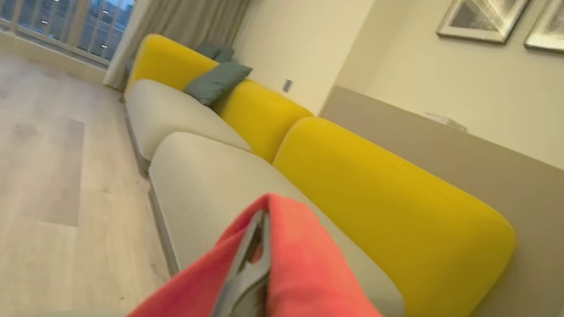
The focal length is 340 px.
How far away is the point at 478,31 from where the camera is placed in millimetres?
1947

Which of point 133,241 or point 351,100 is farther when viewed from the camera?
point 351,100

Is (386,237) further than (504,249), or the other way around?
(386,237)

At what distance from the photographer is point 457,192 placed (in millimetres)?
1138

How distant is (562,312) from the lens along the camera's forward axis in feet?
3.384

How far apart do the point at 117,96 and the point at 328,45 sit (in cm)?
202.5

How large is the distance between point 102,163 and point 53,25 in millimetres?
2499

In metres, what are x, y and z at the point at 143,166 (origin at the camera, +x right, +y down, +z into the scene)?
(-0.741, 0.047, 1.829)

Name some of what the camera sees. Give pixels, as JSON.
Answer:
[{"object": "bright red soft fabric garment", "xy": [317, 303]}]

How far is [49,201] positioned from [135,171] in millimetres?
610

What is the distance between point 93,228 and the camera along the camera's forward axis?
4.064ft

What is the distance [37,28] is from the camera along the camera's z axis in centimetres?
332.6

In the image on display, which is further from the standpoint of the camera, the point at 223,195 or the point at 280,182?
the point at 280,182

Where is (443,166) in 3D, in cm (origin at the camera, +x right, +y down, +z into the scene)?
(65.8, 3.6, 142.5)

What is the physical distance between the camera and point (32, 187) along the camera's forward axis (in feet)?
4.248

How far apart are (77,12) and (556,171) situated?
4045mm

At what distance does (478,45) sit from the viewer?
1.916m

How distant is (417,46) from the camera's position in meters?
2.258
